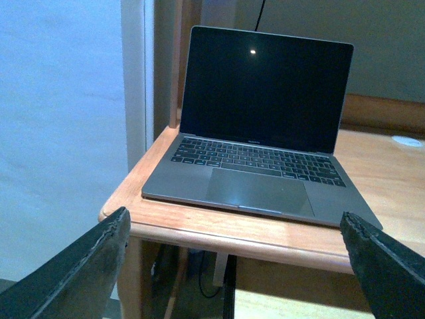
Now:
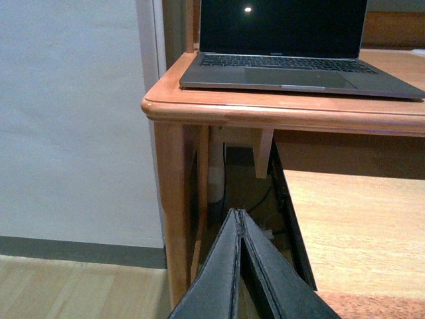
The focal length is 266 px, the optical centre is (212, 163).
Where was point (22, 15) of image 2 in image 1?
[16, 79]
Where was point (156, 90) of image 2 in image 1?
[117, 197]
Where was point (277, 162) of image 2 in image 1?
[230, 279]
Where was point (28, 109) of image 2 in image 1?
[11, 160]
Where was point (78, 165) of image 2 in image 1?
[56, 215]
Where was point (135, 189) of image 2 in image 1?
hidden
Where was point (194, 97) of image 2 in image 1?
[151, 213]
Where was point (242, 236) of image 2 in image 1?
on the gripper
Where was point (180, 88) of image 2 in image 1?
[142, 196]
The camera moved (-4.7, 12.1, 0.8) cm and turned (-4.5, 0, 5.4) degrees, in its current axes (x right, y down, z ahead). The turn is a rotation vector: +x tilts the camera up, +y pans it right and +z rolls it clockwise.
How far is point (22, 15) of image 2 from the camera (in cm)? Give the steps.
Match in image 1: (16, 79)
Lens distortion: small
Without the rotation = (16, 79) rotated by (4.5, 0, -5.4) degrees = (3, 75)
Parallax in y = 75 − 15 = 60 px
Pixels from centre = 75 − 163 = -88 px
Depth = (focal length × move down − pixels from centre × move ahead) / parallax = (266 × 12.1 − (-88) × 0.8) / 60 = (3218.6 − (-70.4)) / 60 = 3289 / 60 = 54.8 cm
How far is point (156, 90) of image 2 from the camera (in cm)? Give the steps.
Match in image 1: (117, 197)
Lens distortion: small
Without the rotation = (117, 197) rotated by (4.5, 0, -5.4) degrees = (120, 185)
Parallax in y = 185 − 90 = 95 px
Pixels from centre = 185 − 163 = 22 px
Depth = (focal length × move down − pixels from centre × move ahead) / parallax = (266 × 12.1 − 22 × 0.8) / 95 = (3218.6 − 17.6) / 95 = 3201 / 95 = 33.7 cm
